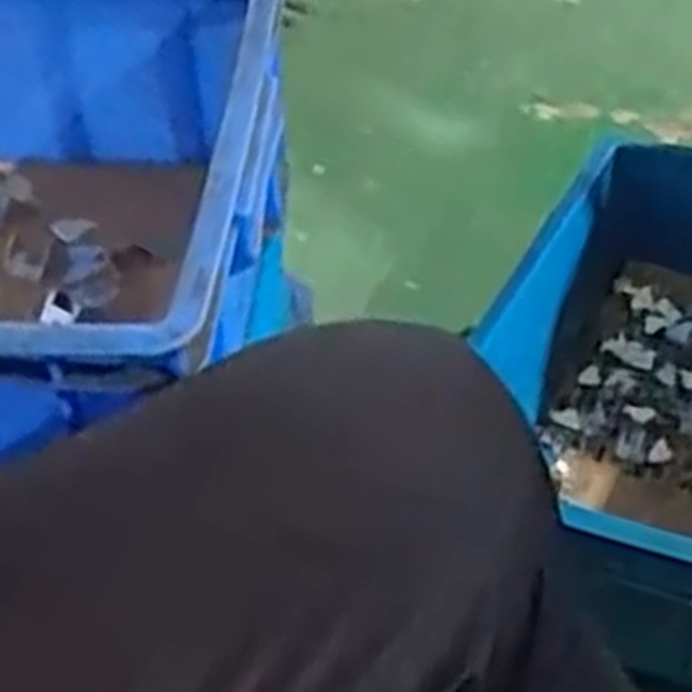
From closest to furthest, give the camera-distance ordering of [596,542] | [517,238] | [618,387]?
[596,542] → [618,387] → [517,238]

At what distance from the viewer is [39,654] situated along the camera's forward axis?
1.311 ft

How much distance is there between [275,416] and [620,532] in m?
0.376

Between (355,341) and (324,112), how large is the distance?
931 mm

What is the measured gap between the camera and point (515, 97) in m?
1.378

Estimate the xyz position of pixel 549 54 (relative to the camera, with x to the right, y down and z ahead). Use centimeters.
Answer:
(22.5, -32.3, 143.6)

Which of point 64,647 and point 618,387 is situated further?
point 618,387

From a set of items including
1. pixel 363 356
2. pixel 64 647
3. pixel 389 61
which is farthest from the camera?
pixel 389 61

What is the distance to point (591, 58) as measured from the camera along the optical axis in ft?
4.653

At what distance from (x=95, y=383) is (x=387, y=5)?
114.0 cm

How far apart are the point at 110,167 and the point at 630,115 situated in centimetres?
68.5

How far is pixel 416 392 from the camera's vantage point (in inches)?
17.39

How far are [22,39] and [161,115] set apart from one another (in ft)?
0.286

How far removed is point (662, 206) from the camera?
3.500 feet

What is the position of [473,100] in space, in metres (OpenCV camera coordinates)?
(0.135, -0.260, 1.383)

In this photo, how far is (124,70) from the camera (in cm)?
75.8

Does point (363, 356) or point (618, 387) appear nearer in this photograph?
point (363, 356)

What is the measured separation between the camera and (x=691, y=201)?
105.3 cm

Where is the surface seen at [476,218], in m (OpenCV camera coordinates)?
(0.127, -0.124, 1.276)

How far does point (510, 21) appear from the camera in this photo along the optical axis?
4.893 feet

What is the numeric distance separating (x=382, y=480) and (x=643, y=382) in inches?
24.65

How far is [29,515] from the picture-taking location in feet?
1.421
